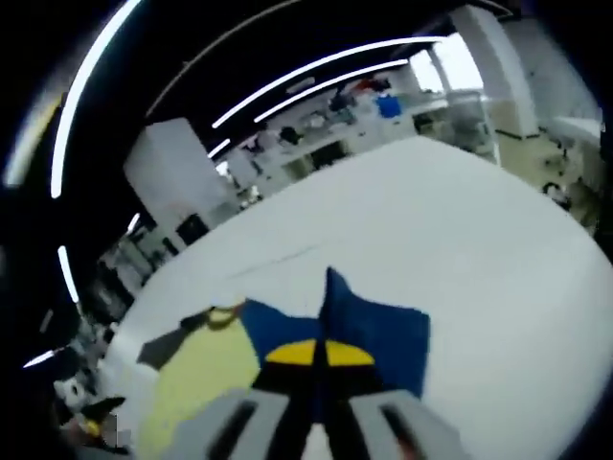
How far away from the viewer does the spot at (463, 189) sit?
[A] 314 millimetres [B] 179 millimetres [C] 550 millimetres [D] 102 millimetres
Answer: [A]
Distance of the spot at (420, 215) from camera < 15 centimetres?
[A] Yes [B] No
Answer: [B]
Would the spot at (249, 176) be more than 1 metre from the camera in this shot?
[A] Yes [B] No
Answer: [A]
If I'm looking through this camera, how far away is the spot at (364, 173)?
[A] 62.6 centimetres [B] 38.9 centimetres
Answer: [A]
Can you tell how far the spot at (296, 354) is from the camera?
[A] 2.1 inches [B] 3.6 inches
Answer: [B]
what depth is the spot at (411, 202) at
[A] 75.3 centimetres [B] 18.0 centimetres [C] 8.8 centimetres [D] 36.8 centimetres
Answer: [D]
